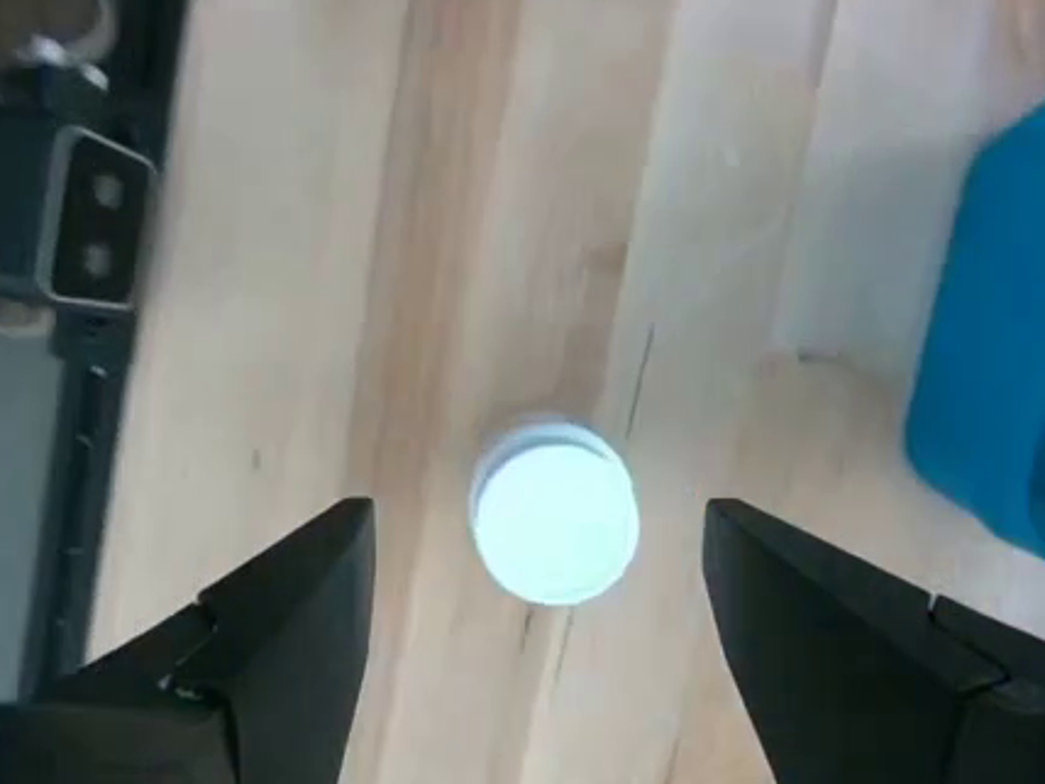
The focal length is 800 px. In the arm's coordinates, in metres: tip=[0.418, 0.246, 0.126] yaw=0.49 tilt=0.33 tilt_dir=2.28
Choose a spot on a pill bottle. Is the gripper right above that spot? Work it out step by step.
Pill bottle: pixel (555, 514)
Where the gripper would land: (553, 480)
Gap right in the picture ~ 0.001 m
Gap up in the picture ~ -0.007 m
Picture right, in the arm's axes = (cos(yaw), sin(yaw)) = (cos(0.49), sin(0.49)) = (0.882, 0.471)
Picture up, in the arm's axes = (-sin(yaw), cos(yaw)) = (-0.471, 0.882)
Move = gap right * picture right + gap up * picture up = 0.001 * (0.882, 0.471) + (-0.007) * (-0.471, 0.882) = (0.004, -0.006) m
Target = tip + move = (0.418, 0.246) + (0.004, -0.006) = (0.422, 0.240) m
Length of the move = sqrt(0.004**2 + (-0.006)**2) = 0.007 m
Lined up (within 0.02 m)? 0.007 < 0.02, so yes
